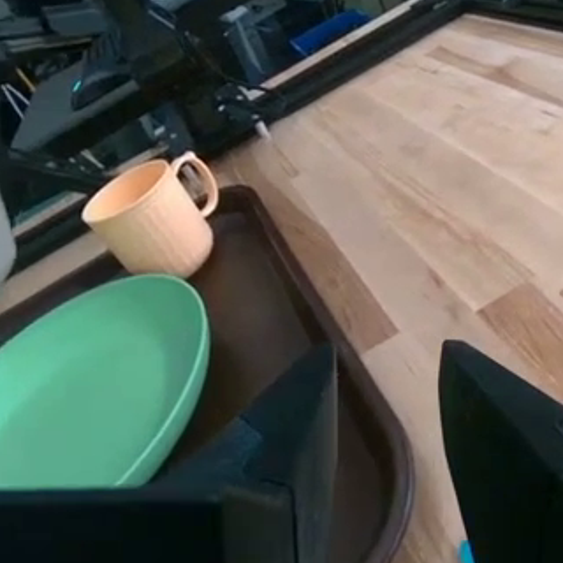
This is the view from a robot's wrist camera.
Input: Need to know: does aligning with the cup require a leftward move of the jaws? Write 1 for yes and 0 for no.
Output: 1
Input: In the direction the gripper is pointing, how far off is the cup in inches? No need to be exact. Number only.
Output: 14
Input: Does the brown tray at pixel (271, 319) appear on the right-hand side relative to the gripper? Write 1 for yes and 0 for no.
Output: 0
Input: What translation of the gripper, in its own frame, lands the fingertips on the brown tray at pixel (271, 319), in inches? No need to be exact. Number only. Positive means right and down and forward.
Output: [-2, 5, 11]
